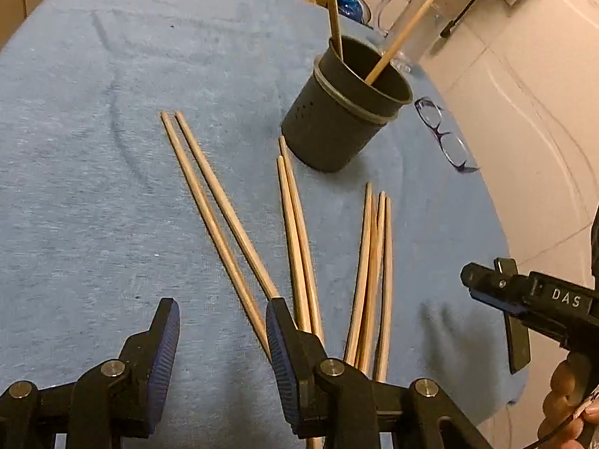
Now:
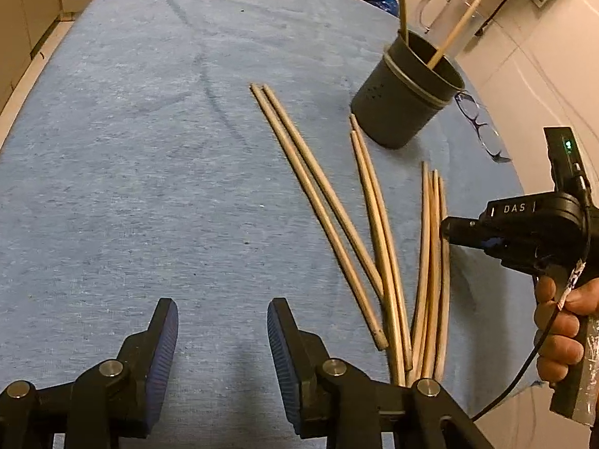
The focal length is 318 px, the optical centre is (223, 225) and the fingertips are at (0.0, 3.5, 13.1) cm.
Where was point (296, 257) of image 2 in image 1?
[193, 311]
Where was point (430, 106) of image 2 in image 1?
[367, 124]
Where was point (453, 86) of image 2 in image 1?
[395, 100]
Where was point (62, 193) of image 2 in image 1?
out of view
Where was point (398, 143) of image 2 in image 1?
[333, 166]
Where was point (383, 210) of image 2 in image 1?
[305, 246]
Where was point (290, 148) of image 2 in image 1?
[196, 184]
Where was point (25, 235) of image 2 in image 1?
out of view
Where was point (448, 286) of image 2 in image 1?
[388, 328]
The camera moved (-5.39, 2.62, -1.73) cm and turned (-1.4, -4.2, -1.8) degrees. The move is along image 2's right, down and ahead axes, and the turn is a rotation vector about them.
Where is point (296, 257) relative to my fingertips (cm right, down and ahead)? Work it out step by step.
In image 1: (193, 311)
Lens distortion: small
Without the rotation = (193, 311) rotated by (1.4, 4.2, 1.8) degrees = (214, 302)
Parallax in x = 214 - 296 = -82 px
Pixels from centre = 214 - 223 = -9 px
Depth = (focal length * move right - pixels from centre * move ahead) / parallax = (318 * (-5.39) - (-9) * (-1.73)) / (-82) = (-1714.02 - 15.57) / (-82) = -1729.59 / (-82) = 21.1 cm
Right of the camera = (x - centre x) * depth / focal length = (296 - 223) * 21.1 / 318 = 4.8 cm
Down from the camera = (y - centre y) * depth / focal length = (257 - 225) * 21.1 / 318 = 2.1 cm
Offset = (right, down, depth) - fingertips = (4.8, 2.1, 21.1) - (0.0, 3.5, 13.1) = (4.8, -1.4, 8.0) cm
If I closed now, would that point be between the fingertips? no
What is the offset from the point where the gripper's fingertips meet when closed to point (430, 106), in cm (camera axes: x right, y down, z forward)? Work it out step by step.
In image 1: (367, 124)
Lens distortion: too large to triangulate
Depth by eye ≈ 22.4 cm
Right of the camera ≈ 18.3 cm
Down from the camera ≈ -10.5 cm
Offset = (right, down, depth) - fingertips = (18.3, -10.5, 22.4) - (0.0, 3.5, 13.1) = (18.3, -14.0, 9.3) cm
If I closed now, would that point be between the fingertips? no
